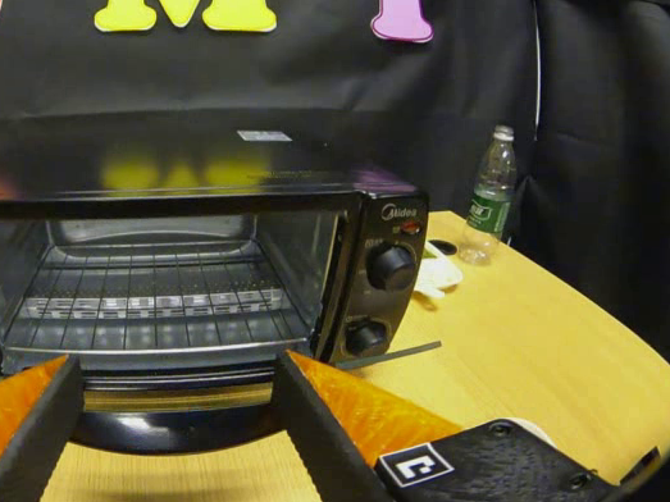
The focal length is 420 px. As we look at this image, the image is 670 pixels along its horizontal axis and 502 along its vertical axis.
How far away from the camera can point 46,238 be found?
1.076 feet

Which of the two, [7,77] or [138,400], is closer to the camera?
[138,400]

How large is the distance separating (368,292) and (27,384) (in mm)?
209

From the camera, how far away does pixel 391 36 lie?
700 mm

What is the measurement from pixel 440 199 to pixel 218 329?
72.6 centimetres

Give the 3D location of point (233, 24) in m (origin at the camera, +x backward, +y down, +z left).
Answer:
(-0.572, -0.426, 0.141)

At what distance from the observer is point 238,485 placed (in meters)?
0.222

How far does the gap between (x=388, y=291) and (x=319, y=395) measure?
15.6 cm

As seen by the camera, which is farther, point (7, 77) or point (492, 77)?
point (492, 77)

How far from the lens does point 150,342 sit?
0.887 feet

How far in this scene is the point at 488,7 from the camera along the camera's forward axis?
75.9cm

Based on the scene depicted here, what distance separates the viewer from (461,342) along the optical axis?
0.397m

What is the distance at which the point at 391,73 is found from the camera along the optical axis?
2.392ft

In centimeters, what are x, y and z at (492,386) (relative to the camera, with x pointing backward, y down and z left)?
(-34.3, 14.0, -15.7)

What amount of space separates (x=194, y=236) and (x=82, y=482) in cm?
29.2

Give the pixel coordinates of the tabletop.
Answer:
[522,359]

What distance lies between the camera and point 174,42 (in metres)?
0.536

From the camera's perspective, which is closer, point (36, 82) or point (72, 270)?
point (72, 270)
